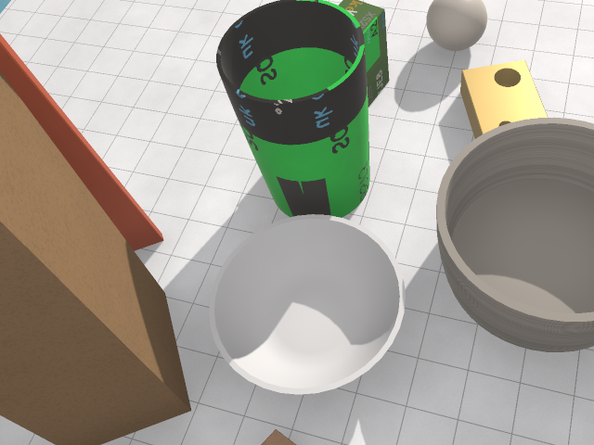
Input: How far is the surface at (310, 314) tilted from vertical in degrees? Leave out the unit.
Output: 90
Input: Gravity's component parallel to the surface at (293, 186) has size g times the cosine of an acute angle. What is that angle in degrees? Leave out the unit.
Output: 3
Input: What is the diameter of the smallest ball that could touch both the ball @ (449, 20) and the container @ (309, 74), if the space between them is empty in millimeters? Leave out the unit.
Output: 99
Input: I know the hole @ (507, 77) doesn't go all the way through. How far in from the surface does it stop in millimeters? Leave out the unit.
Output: 15
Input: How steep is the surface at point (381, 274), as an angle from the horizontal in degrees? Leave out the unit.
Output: 56
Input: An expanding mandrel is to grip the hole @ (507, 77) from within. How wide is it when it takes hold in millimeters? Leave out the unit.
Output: 17
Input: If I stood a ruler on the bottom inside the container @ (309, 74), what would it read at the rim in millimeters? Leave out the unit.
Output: 109
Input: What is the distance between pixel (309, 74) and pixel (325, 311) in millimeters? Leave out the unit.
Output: 142
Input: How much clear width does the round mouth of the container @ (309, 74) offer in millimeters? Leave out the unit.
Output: 71
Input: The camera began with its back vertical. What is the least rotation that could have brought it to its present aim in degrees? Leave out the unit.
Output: 56
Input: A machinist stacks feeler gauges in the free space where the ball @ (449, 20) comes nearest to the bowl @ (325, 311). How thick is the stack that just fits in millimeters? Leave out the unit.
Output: 165
